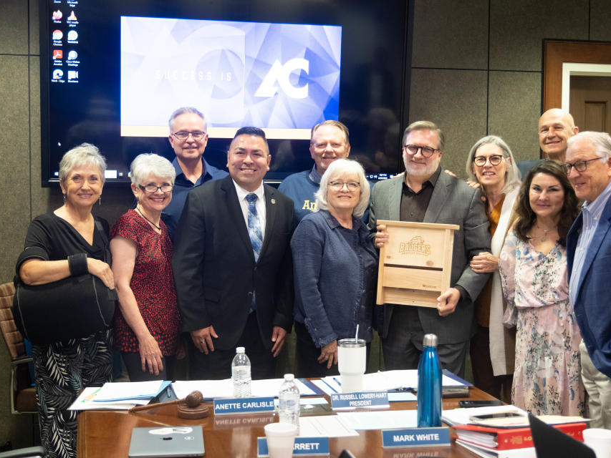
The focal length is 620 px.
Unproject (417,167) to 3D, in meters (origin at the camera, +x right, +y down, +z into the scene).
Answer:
(0.62, -0.34, 3.38)

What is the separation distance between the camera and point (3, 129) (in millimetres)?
3966

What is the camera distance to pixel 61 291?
9.49ft

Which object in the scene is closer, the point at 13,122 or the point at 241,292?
the point at 241,292

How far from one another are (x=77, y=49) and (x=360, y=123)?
1840 mm

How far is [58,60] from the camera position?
3.79 m

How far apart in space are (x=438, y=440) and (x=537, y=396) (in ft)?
4.97

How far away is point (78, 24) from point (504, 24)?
293 cm

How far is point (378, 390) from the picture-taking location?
221cm

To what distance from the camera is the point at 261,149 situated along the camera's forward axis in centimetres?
331

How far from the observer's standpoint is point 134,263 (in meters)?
3.11

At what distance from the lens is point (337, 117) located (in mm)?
4150

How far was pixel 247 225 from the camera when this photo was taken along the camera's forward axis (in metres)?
3.29

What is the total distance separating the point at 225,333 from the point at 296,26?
210cm

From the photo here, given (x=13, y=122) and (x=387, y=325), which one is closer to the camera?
(x=387, y=325)

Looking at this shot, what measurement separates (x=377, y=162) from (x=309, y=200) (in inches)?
28.7

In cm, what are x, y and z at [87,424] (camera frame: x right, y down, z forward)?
(-66, 59, 188)

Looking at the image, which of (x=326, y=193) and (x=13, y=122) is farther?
(x=13, y=122)

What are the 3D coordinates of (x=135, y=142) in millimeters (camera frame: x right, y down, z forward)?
(-1070, -542, 3897)

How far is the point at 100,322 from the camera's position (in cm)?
294

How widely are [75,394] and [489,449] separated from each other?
81.1 inches
